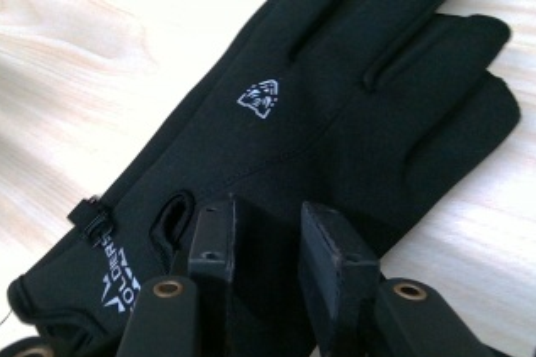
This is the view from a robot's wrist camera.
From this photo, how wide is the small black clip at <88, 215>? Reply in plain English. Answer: My estimate is 11mm.
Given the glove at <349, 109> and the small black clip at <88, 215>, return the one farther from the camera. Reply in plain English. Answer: The small black clip sits farther back.
